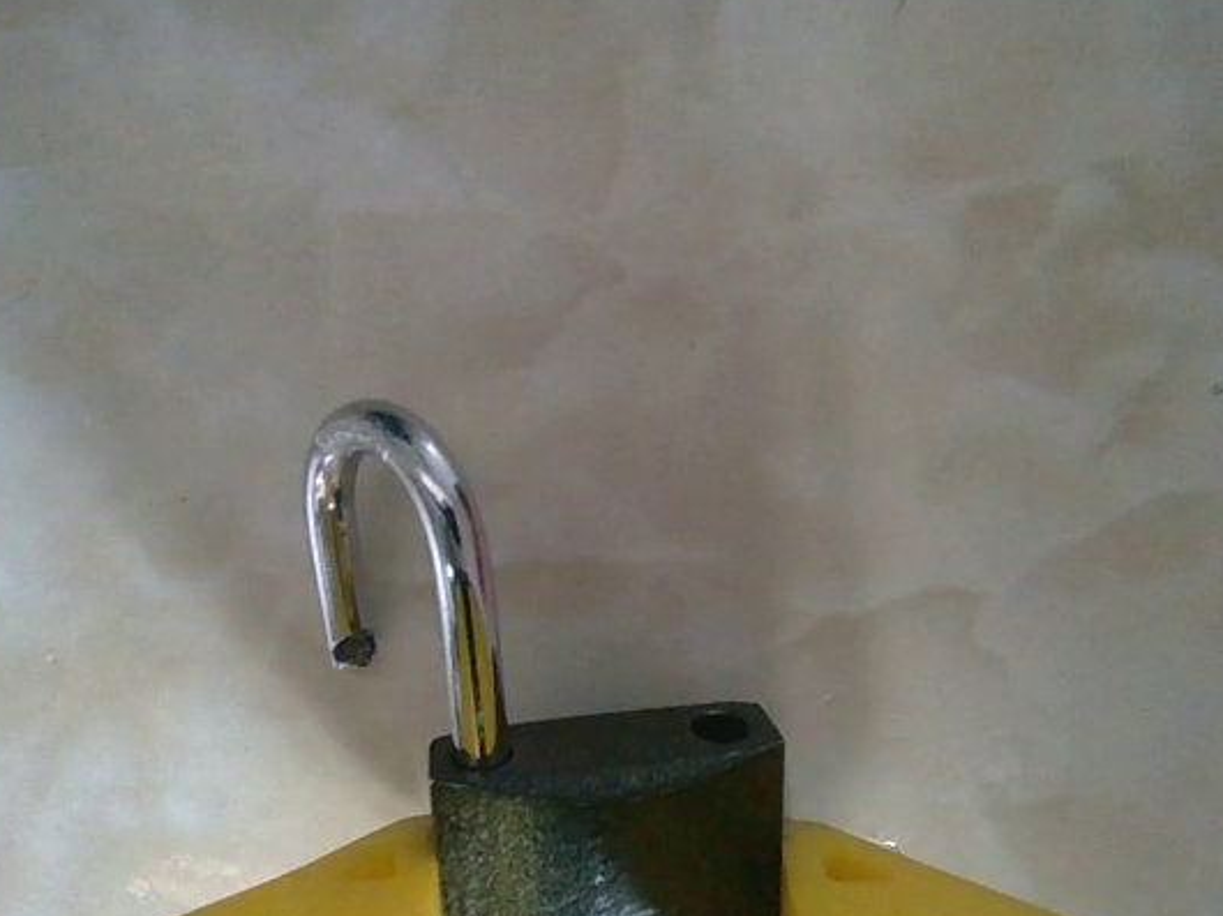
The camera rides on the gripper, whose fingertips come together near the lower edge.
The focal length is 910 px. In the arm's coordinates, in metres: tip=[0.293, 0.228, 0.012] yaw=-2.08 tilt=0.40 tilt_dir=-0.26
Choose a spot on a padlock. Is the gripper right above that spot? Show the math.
Padlock: pixel (608, 857)
Where the gripper would land: (601, 874)
Error right in the image ≈ 0.002 m
Error up in the image ≈ 0.008 m
Image right, in the arm's axes = (cos(yaw), sin(yaw)) = (cos(-2.08), sin(-2.08)) = (-0.487, -0.873)
Image up, in the arm's axes = (-sin(yaw), cos(yaw)) = (0.873, -0.487)
Move = error right · image right + error up · image up = 0.002 · (-0.487, -0.873) + 0.008 · (0.873, -0.487) = (0.006, -0.006) m
New position = tip + move = (0.293, 0.228) + (0.006, -0.006) = (0.299, 0.222) m
Distance to move = √(0.006² + (-0.006)²) = 0.008 m
Lined up (within 0.02 m)? 0.008 < 0.02, so yes
